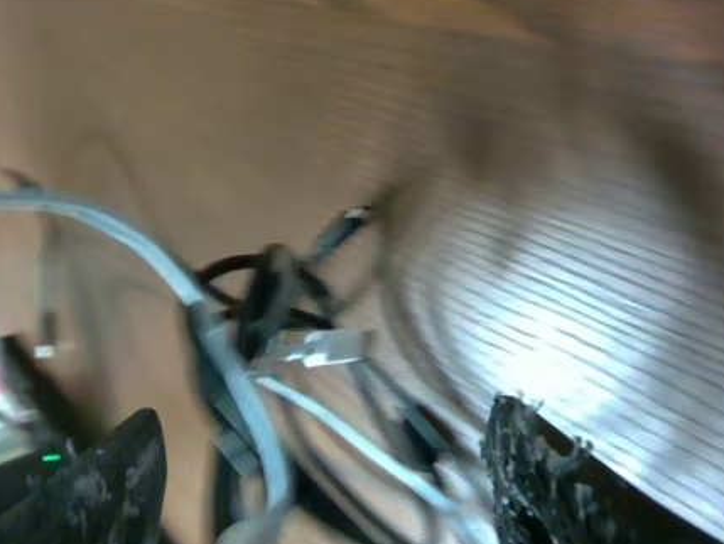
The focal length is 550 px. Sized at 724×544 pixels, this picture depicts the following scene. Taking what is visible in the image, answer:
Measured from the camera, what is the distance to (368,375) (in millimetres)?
242

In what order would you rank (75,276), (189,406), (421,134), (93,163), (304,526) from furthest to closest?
(75,276) > (93,163) > (189,406) > (304,526) > (421,134)

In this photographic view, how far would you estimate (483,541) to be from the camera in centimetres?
21.8

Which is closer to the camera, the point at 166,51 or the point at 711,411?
the point at 711,411

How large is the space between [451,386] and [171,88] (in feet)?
0.72

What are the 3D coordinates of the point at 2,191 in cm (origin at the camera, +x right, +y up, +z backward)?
(-36.9, 8.2, -52.6)

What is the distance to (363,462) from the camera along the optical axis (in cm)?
25.4

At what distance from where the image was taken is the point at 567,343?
0.18 metres

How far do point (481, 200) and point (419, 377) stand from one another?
0.08 meters

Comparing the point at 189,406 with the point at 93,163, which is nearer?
the point at 189,406

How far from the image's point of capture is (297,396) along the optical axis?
27.6 centimetres

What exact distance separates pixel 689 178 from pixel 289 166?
0.15 meters

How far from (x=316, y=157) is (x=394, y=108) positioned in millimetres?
45

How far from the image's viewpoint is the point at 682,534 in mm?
59

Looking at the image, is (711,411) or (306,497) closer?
(711,411)

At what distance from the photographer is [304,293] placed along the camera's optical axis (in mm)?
251

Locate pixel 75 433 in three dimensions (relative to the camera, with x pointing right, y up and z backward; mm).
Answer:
(-263, -148, -480)

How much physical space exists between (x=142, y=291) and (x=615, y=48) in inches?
12.31

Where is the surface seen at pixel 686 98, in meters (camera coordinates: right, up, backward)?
(0.084, 0.045, -0.149)

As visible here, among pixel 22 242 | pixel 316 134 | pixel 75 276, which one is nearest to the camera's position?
pixel 316 134

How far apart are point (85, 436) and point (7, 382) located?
160 millimetres

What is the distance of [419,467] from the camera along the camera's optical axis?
0.763 feet

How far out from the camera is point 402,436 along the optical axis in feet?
0.77
